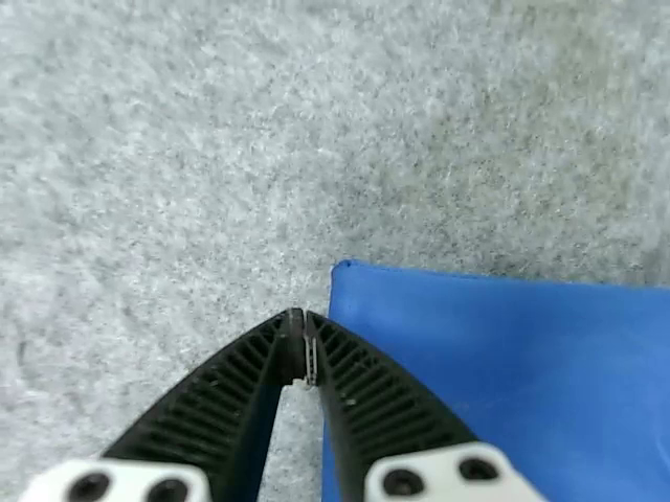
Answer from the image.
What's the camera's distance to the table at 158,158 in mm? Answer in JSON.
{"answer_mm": 140}
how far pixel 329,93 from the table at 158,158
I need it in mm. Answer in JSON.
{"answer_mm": 53}
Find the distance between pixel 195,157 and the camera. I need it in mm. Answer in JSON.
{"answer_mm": 140}
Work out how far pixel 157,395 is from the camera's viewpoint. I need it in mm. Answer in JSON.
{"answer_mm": 157}
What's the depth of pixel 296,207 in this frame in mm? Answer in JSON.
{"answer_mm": 146}
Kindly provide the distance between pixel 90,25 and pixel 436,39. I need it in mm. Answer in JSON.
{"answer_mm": 96}
